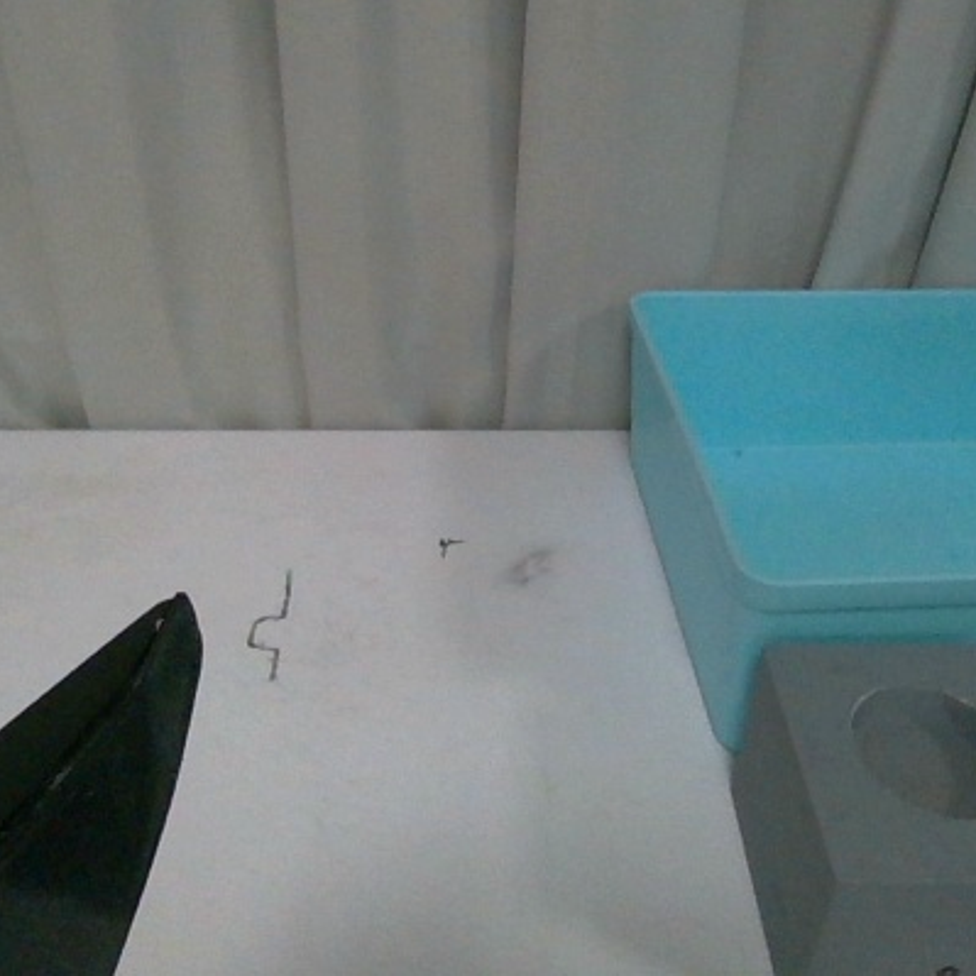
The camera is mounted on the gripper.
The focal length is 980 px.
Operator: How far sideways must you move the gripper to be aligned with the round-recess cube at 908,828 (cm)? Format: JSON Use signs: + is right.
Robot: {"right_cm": 11.3}
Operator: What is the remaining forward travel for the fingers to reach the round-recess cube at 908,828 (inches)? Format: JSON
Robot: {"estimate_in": 4.1}
